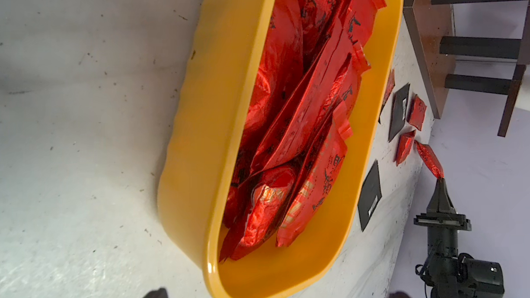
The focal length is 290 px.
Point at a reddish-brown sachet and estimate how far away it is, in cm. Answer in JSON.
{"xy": [329, 149], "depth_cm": 22.5}
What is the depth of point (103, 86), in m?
0.139
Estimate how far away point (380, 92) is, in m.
0.259
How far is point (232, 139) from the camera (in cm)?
12.5
